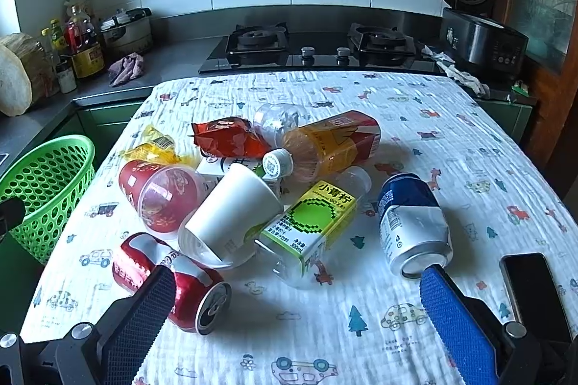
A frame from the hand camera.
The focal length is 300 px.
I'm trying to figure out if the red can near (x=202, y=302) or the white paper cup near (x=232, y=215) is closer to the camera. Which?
red can
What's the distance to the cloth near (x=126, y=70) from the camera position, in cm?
80.4
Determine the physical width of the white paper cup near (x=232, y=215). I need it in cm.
8.5
